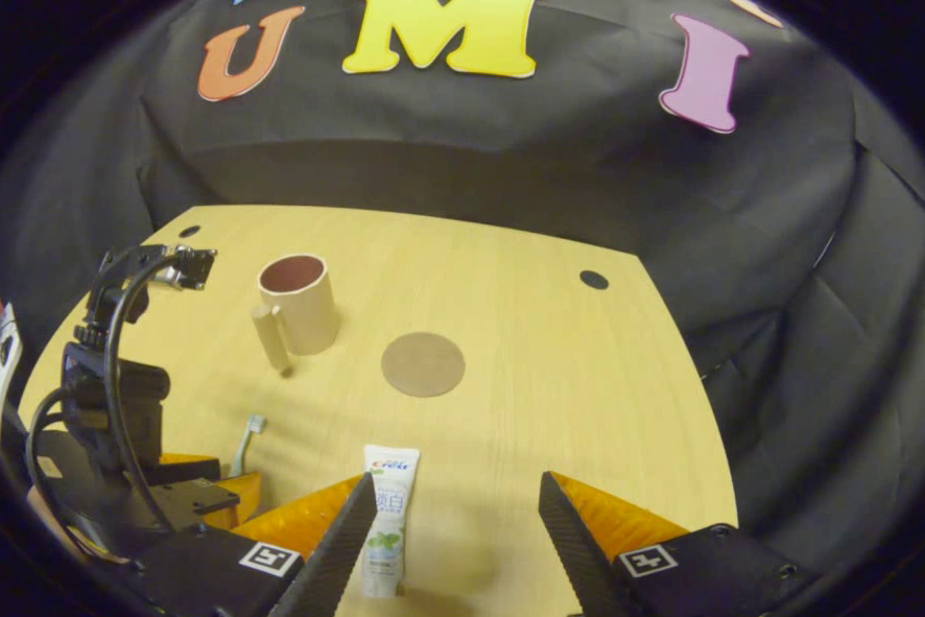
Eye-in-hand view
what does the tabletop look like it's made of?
it looks like light wood or a wood-effect laminate.
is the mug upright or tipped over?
upright
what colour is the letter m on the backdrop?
bright yellow
How broad is the coaster seen at (421, 364)?
94 mm.
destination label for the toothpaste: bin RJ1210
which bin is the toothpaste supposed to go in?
it should go in bin RJ1210.
